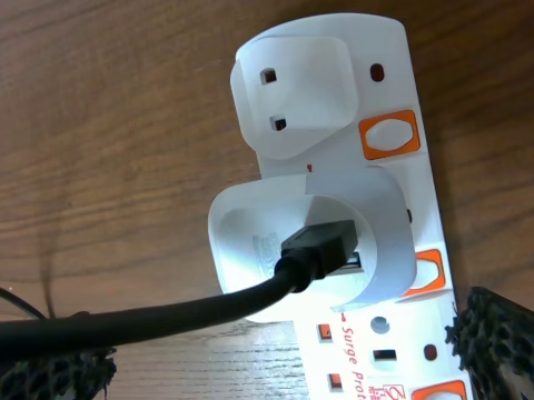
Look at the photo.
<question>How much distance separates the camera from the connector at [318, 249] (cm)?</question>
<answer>8cm</answer>
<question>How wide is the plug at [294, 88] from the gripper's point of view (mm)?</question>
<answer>46mm</answer>
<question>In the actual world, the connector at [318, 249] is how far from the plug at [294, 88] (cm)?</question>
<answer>8cm</answer>
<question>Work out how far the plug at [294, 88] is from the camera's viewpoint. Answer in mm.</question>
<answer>138mm</answer>
